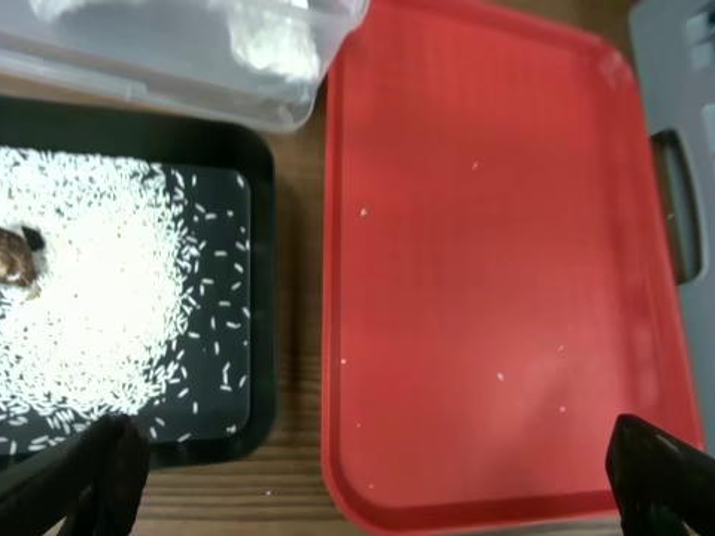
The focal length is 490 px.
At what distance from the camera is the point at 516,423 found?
1.071 feet

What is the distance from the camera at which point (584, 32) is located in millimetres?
444

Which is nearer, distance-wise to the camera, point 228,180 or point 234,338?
point 234,338

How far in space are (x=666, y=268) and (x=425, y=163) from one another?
0.228 meters

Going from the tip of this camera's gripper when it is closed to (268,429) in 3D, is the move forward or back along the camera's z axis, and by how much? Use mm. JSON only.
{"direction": "forward", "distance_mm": 155}

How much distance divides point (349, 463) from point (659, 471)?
0.765 feet

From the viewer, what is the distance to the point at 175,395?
0.890 ft

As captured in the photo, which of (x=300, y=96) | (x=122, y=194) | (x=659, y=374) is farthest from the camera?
(x=659, y=374)

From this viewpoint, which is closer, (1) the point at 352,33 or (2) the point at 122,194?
(2) the point at 122,194

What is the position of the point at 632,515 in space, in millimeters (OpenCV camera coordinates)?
(50, 45, 84)

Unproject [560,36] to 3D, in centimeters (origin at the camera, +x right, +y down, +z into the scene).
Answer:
(18.8, -21.5, 43.8)

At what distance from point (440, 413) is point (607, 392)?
14.2 centimetres

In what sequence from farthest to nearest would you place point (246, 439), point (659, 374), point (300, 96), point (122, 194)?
point (659, 374) > point (300, 96) > point (122, 194) > point (246, 439)

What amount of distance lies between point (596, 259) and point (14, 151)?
1.344ft

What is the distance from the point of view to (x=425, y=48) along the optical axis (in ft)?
1.292

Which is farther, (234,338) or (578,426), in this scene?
(578,426)

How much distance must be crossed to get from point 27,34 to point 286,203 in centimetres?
18.0

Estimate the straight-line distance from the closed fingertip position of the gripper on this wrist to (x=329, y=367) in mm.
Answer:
197

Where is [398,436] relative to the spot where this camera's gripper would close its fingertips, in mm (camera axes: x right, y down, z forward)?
(23, 72, 205)

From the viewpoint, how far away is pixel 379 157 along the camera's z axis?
35.2 cm

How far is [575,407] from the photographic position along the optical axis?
1.130 feet

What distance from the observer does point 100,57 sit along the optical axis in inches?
11.94

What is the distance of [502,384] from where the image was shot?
1.085 ft

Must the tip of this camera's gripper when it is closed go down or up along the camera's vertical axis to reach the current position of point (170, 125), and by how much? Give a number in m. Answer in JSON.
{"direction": "up", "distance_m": 0.115}

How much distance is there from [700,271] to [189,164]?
40.3 cm

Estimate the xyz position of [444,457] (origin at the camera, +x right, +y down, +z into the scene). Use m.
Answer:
(0.056, 0.121, 0.305)

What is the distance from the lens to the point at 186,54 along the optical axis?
0.981ft
